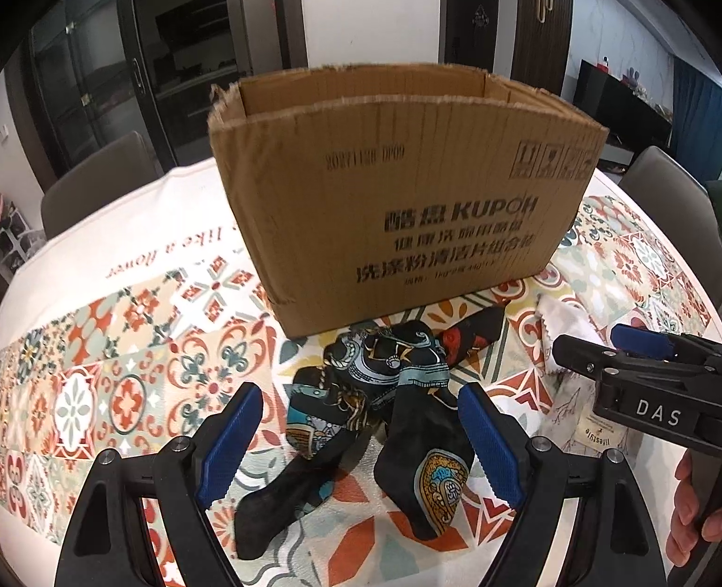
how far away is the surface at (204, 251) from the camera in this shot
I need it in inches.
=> approximately 10.6in
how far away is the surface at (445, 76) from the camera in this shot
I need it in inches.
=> approximately 7.9in
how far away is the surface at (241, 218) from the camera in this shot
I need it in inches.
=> approximately 4.4in
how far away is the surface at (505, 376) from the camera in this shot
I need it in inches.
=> approximately 7.0in
